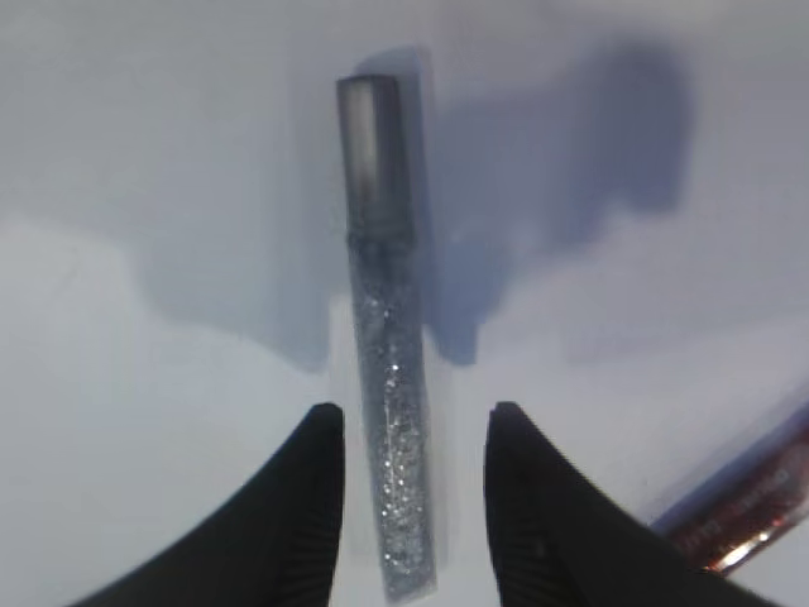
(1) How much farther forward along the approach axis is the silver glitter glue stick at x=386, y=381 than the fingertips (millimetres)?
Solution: The axial distance from the jaws to the silver glitter glue stick at x=386, y=381 is 20 millimetres.
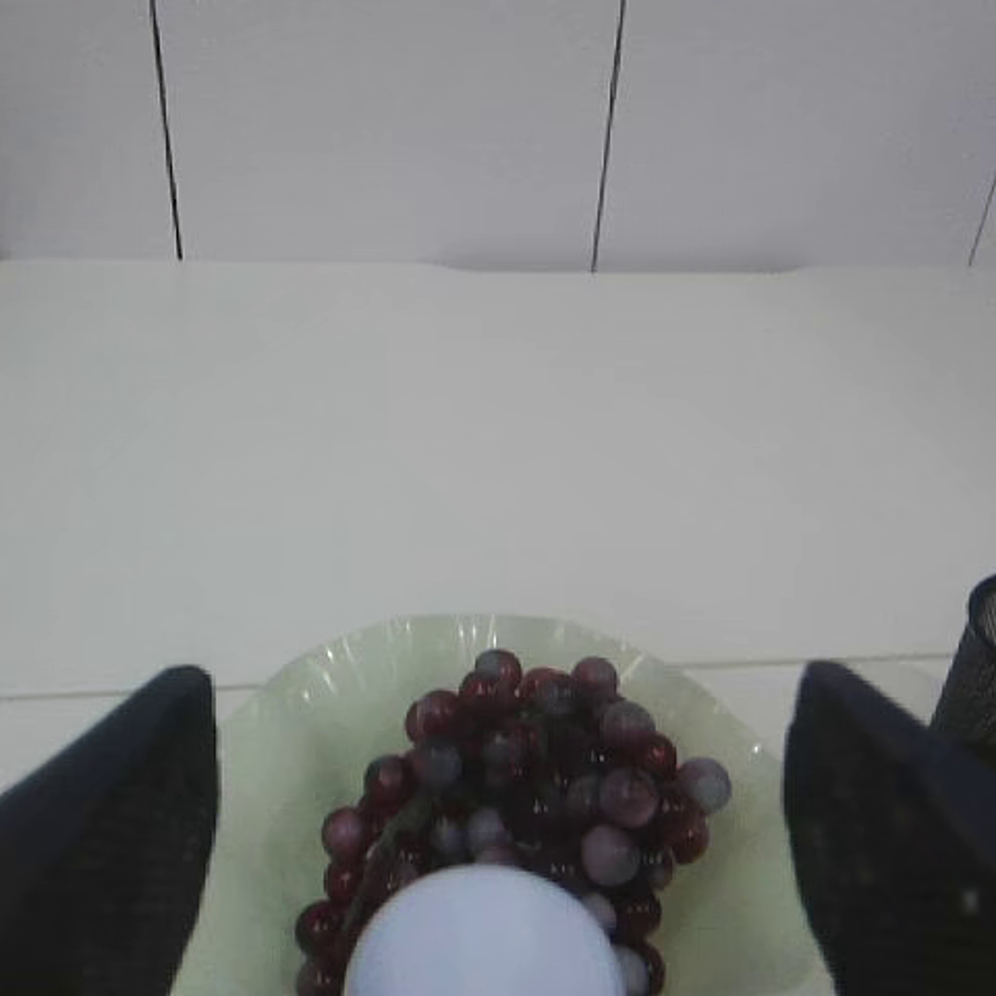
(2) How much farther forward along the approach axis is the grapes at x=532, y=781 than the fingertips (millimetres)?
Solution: The axial distance from the jaws to the grapes at x=532, y=781 is 192 millimetres.
